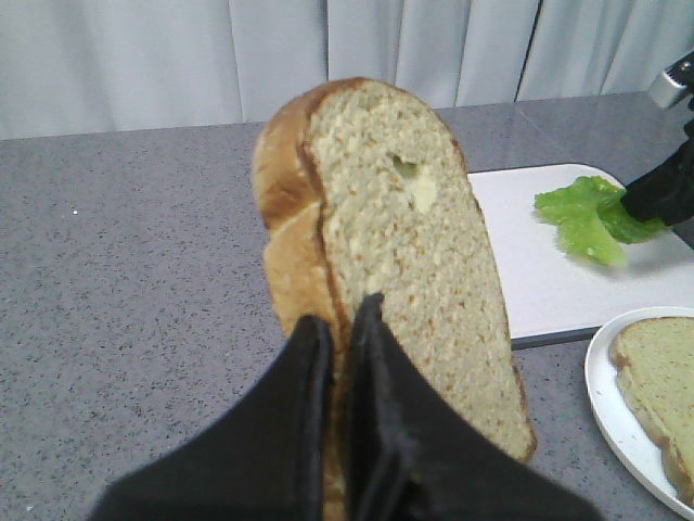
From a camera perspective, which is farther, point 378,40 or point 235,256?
point 378,40

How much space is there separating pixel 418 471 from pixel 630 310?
1.346 feet

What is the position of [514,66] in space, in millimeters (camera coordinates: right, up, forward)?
(234, 238, 752)

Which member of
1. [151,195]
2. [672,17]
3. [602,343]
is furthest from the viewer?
[672,17]

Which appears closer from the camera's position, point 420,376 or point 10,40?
point 420,376

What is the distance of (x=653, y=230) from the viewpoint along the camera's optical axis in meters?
0.498

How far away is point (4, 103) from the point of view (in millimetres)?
639

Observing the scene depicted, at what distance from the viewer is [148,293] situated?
455 mm

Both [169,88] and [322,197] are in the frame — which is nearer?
[322,197]

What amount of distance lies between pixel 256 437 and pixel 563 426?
1.130ft

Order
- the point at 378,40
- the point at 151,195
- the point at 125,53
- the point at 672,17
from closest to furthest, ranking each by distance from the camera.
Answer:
the point at 151,195 → the point at 125,53 → the point at 378,40 → the point at 672,17

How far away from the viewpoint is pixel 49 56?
62.0 cm

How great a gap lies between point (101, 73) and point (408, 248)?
2.029ft

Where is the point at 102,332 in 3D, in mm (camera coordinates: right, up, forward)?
(-193, -75, 421)

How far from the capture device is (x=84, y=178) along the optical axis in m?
0.597

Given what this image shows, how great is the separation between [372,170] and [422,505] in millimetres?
96

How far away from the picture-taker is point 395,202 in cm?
15.1

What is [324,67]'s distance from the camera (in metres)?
0.692

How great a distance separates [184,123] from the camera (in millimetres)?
703

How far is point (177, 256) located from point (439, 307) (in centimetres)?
38.0

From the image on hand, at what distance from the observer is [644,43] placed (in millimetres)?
771

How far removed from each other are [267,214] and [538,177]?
1.749ft

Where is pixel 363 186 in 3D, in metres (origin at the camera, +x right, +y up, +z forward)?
(0.004, 0.013, 0.139)
